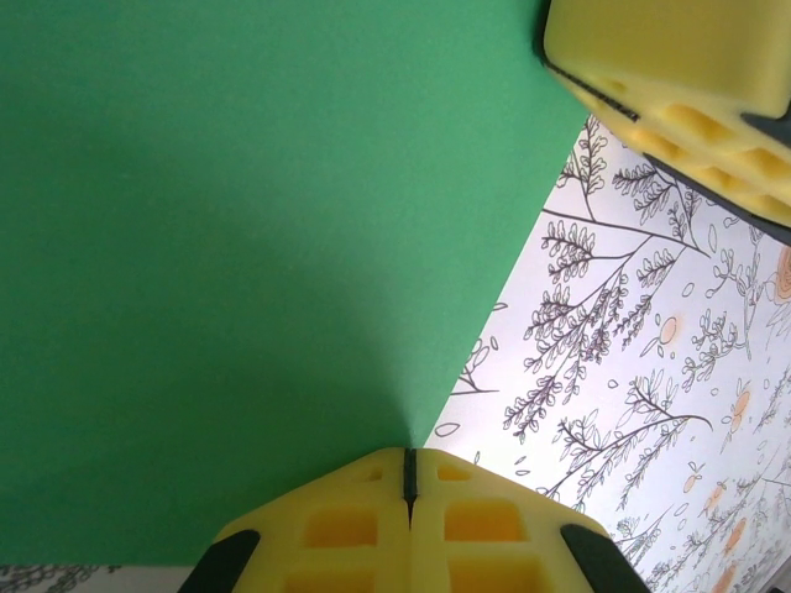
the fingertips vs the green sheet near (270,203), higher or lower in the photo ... lower
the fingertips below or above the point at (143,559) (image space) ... above
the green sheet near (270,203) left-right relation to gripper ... left
